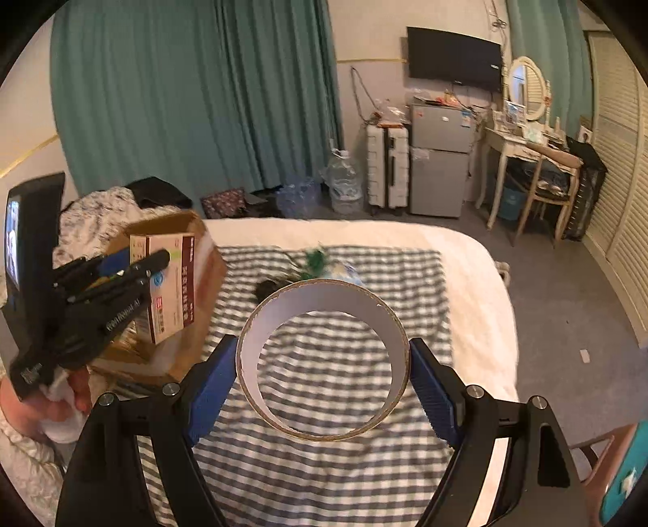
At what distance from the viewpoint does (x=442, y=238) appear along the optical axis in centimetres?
47.2

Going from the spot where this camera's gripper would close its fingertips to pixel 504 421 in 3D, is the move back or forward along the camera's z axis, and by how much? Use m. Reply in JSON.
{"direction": "back", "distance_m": 0.073}

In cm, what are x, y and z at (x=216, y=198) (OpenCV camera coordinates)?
(-85.6, -58.3, 180.6)

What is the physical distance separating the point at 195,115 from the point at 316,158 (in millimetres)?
1077

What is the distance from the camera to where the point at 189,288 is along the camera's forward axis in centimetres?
24.6

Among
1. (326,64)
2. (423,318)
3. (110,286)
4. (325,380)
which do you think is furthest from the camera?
(326,64)

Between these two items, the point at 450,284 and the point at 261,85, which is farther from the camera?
the point at 261,85

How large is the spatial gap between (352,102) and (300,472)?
2.058 m

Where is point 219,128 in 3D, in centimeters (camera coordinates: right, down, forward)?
(-85.0, -117.1, 166.8)

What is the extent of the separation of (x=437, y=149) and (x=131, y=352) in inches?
66.49

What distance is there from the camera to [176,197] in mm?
706

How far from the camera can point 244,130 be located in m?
1.902

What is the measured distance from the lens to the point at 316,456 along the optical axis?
22.6cm

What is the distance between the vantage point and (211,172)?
172.4 centimetres

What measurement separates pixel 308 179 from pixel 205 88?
1168 millimetres

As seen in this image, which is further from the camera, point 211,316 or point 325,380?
point 211,316

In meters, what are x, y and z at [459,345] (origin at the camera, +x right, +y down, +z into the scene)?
(0.188, 0.101, 0.301)

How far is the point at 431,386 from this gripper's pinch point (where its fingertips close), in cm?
6.2

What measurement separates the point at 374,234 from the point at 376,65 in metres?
1.677

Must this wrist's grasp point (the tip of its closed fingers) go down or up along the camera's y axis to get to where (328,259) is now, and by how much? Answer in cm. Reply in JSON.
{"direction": "up", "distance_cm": 5.9}

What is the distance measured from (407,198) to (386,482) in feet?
5.530

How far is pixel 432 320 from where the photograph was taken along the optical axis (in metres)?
0.338

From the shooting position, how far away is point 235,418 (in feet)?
0.880

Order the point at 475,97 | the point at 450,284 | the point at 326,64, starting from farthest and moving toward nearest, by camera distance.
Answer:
the point at 326,64 > the point at 475,97 > the point at 450,284

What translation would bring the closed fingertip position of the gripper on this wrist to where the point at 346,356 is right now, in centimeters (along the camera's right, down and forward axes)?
(2.9, 7.7, 19.4)

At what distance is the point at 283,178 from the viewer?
2.220 meters

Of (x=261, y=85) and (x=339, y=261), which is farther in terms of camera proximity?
(x=261, y=85)
